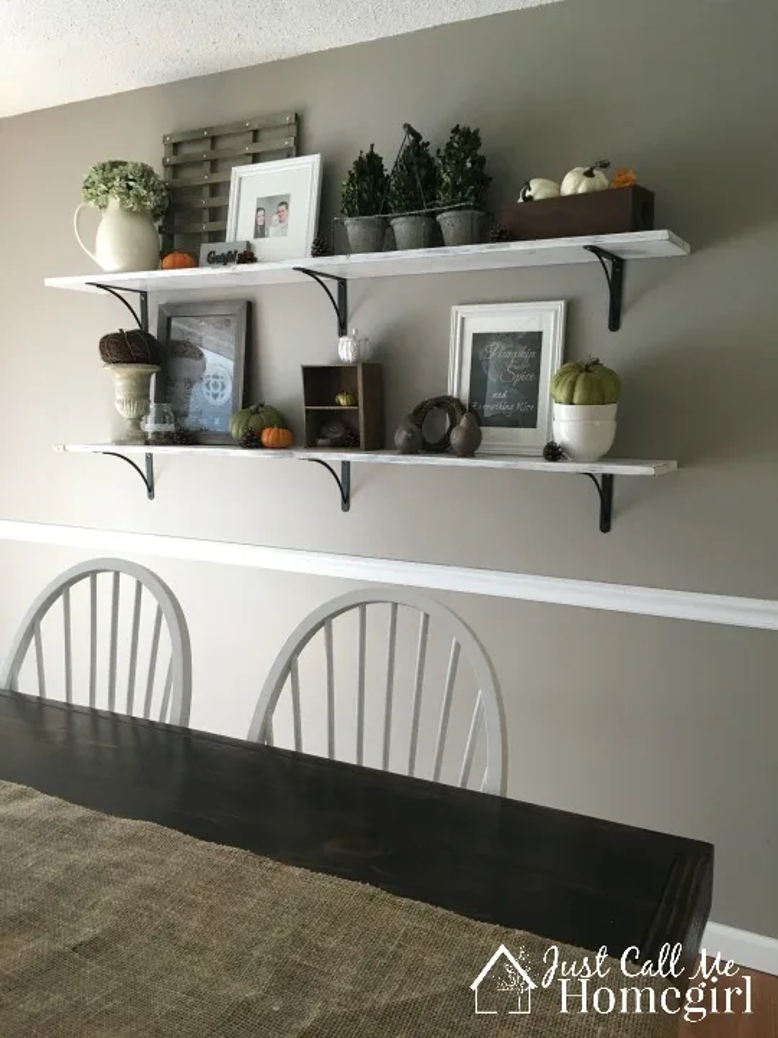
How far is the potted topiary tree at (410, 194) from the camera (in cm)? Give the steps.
Endpoints: (411, 126), (411, 249)
True size: about 29.7 cm
Size in the image = 249 - 126 = 123 px
Focal length: about 870 px
Depth = focal length * true size / size in the image = 870 * 29.7 / 123 = 210.1 cm
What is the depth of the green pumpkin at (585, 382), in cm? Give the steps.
Endpoints: (551, 383), (620, 383)
True size: about 15.1 cm
Size in the image = 620 - 551 = 69 px
Depth = focal length * true size / size in the image = 870 * 15.1 / 69 = 190.4 cm
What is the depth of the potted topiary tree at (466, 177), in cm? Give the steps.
Endpoints: (463, 125), (463, 245)
True size: about 27.6 cm
Size in the image = 245 - 125 = 120 px
Depth = focal length * true size / size in the image = 870 * 27.6 / 120 = 200.1 cm
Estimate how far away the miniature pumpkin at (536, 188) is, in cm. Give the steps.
Endpoints: (519, 192), (559, 187)
True size: about 8.9 cm
Size in the image = sqrt((559 - 519)^2 + (192 - 187)^2) = 40 px
Depth = focal length * true size / size in the image = 870 * 8.9 / 40 = 193.6 cm
